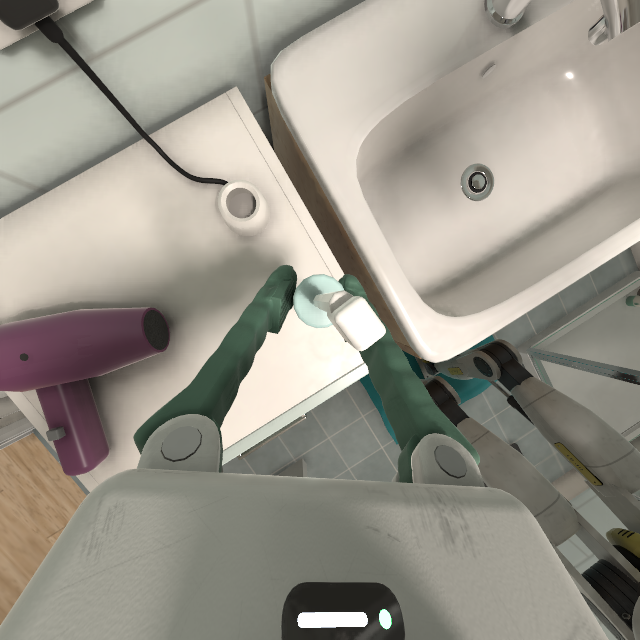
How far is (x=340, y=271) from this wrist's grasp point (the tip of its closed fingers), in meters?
0.162

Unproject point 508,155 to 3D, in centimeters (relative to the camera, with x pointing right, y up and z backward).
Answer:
(35.4, 30.9, -45.9)

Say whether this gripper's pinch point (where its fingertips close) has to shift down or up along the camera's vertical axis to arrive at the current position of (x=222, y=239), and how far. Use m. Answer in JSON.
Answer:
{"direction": "up", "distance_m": 0.082}

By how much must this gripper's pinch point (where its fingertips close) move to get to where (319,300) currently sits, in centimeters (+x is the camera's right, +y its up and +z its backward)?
(0.3, -1.3, 8.0)

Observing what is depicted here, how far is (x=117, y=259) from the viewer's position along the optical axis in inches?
11.79

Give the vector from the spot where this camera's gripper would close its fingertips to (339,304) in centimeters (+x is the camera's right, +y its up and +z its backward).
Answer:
(0.9, -1.6, 10.7)

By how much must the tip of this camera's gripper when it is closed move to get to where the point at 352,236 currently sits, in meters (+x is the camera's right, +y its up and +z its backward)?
(0.045, 0.087, -0.138)

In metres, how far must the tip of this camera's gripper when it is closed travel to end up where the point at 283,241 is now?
0.169

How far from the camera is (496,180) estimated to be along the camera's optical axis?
0.461m

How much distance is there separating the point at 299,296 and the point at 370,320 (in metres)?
0.069

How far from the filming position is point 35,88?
0.674ft

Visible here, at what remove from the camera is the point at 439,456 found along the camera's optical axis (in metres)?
0.073

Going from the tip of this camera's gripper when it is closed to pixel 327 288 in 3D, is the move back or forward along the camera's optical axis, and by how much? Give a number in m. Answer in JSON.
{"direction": "back", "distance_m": 0.048}

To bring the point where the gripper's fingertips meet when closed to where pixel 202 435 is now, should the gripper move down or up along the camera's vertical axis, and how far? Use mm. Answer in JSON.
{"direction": "down", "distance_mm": 52}

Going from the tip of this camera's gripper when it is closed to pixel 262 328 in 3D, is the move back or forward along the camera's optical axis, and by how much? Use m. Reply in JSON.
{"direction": "back", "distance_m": 0.051}

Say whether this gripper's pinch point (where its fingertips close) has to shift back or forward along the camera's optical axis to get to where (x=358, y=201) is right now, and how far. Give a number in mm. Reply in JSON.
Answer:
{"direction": "forward", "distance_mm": 127}

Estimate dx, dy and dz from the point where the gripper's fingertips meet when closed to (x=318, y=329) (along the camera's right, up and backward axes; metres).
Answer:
(0.002, -0.033, -0.157)

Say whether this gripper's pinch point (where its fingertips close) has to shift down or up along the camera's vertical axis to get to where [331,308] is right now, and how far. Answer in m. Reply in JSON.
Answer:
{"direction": "down", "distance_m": 0.017}
